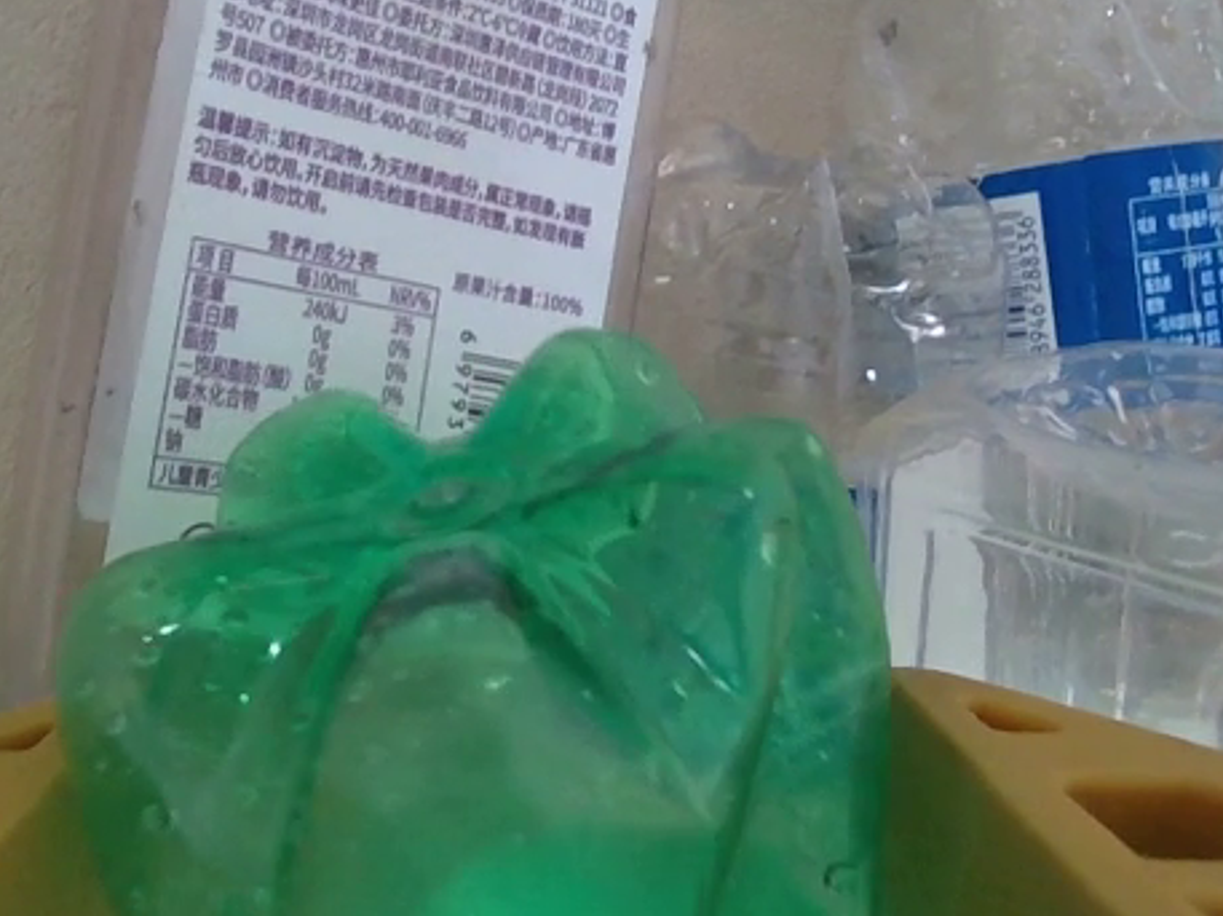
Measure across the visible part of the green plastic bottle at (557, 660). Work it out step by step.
Physical size: about 6.2 cm
Edge pixels: (60, 660), (887, 660)
Apparent size = 887 - 60 = 827 px
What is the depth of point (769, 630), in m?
0.076
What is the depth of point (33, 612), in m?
0.136
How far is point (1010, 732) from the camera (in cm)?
7.7
